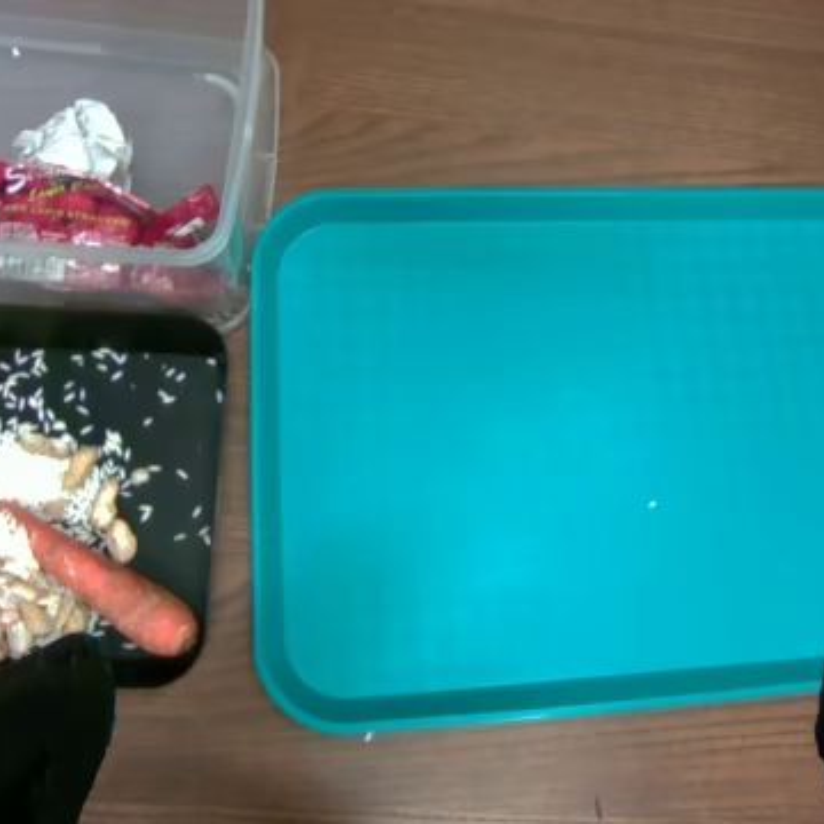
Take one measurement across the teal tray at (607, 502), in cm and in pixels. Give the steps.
Actual size ≈ 30.2 cm
Edge pixels: (580, 191), (622, 709)
Size in pixels = sqrt((622 - 580)^2 + (709 - 191)^2) = 520 px
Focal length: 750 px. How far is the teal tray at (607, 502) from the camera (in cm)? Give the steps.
Distance = focal length * actual size / size in pixels = 750 * 30.2 / 520 = 43.6 cm
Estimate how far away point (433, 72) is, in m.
0.483
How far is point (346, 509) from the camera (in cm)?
41.2
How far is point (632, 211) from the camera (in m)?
0.469
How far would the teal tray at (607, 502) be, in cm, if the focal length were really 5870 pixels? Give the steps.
Distance = focal length * actual size / size in pixels = 5870 * 30.2 / 520 = 340.9 cm
